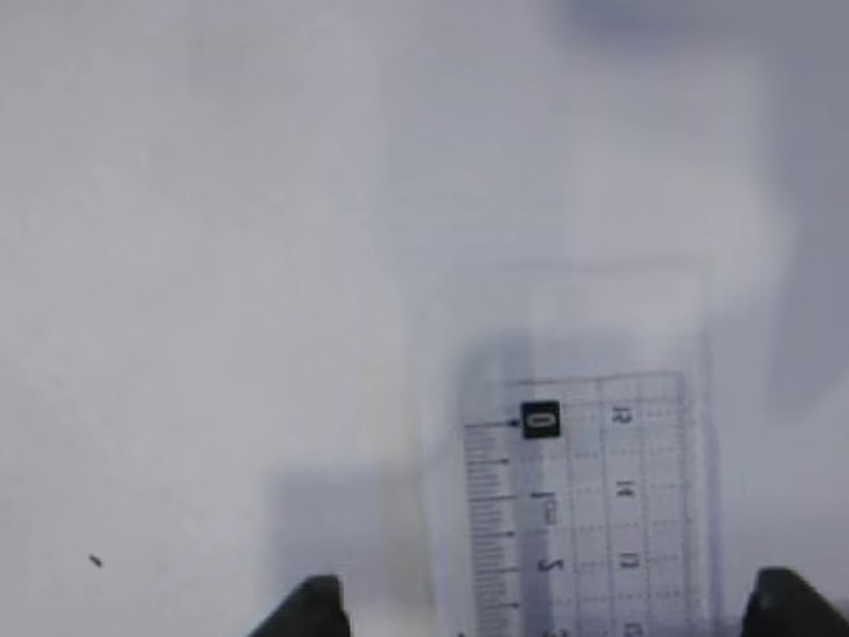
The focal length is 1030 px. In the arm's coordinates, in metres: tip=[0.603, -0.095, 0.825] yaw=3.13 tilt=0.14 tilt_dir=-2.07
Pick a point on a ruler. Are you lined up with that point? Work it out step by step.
Ruler: at (594, 623)
Where the gripper would land: (525, 492)
Gap right in the picture ≈ 0.010 m
Gap up in the picture ≈ -0.020 m
Picture right, in the arm's axes = (cos(yaw), sin(yaw)) = (cos(3.13), sin(3.13)) = (-1.000, 0.012)
Picture up, in the arm's axes = (-sin(yaw), cos(yaw)) = (-0.012, -1.000)
Move = gap right * picture right + gap up * picture up = 0.010 * (-1.000, 0.012) + (-0.020) * (-0.012, -1.000) = (-0.010, 0.020) m
Target = tip + move = (0.603, -0.095) + (-0.010, 0.020) = (0.593, -0.075) m
Distance to move = sqrt((-0.010)^2 + 0.020^2) = 0.022 m
Lined up (within 0.02 m)? 0.022 >= 0.02, so no
